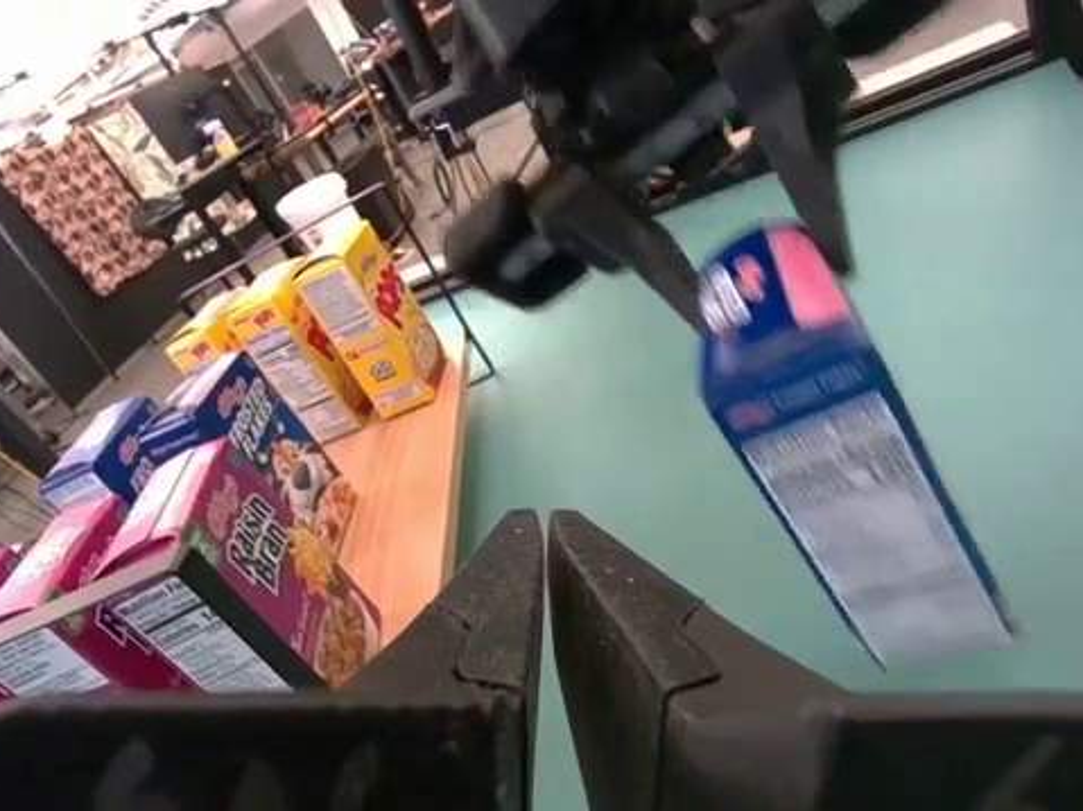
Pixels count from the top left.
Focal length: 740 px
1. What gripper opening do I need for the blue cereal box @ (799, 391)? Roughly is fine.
40 mm
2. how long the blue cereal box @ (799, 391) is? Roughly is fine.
134 mm
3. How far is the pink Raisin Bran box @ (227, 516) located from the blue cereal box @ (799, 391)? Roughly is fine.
209 mm
